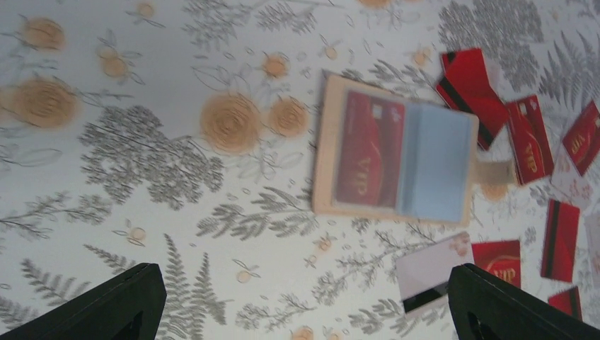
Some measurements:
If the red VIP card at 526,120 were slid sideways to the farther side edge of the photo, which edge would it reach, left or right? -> Left
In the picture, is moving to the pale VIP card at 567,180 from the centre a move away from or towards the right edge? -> Towards
